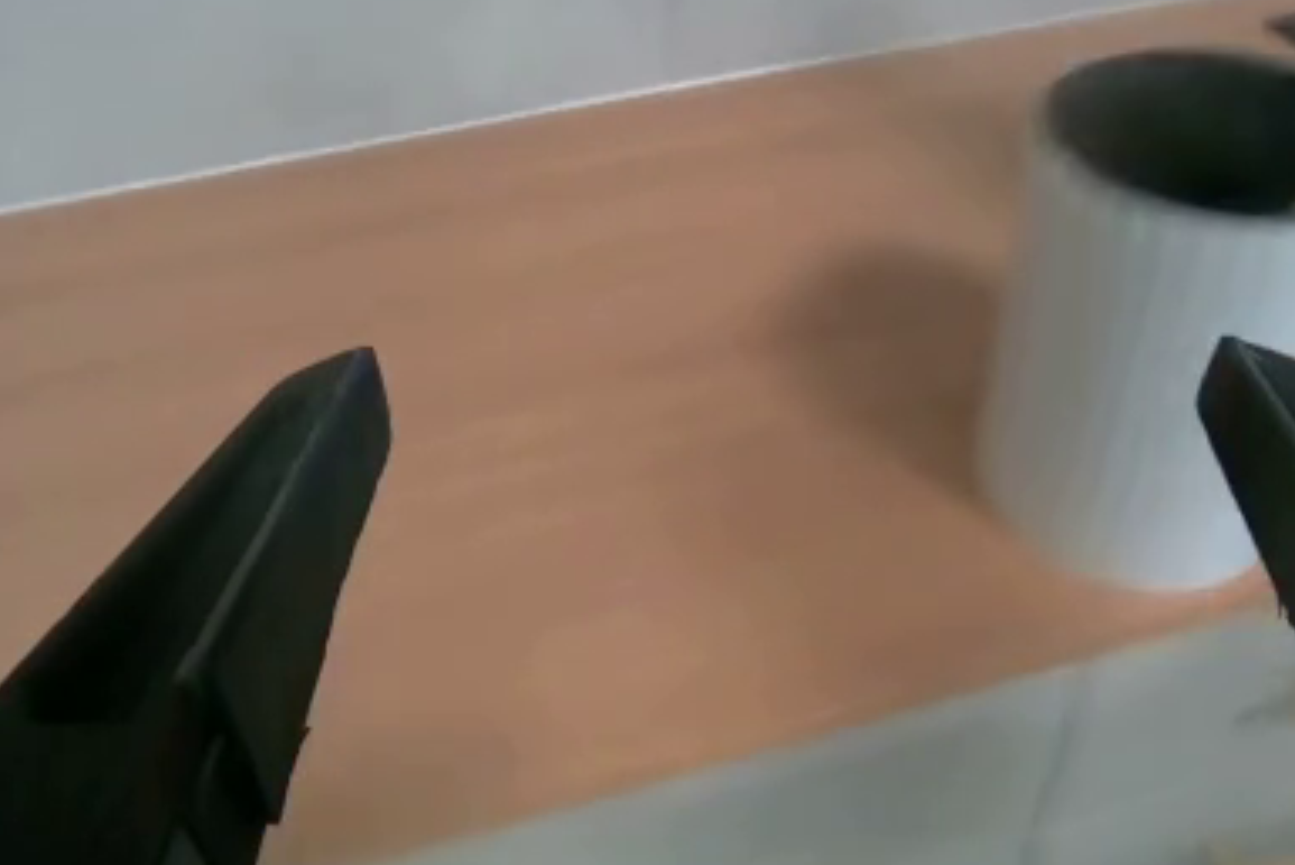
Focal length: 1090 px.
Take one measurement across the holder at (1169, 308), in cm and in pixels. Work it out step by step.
Real size ≈ 23.8 cm
Edge pixels: (1070, 568), (1264, 62)
Size in the image = √((1264 - 1070)² + (568 - 62)²) = 542 px
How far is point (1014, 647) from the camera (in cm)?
49.2
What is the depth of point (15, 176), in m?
0.80
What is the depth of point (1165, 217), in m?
0.39
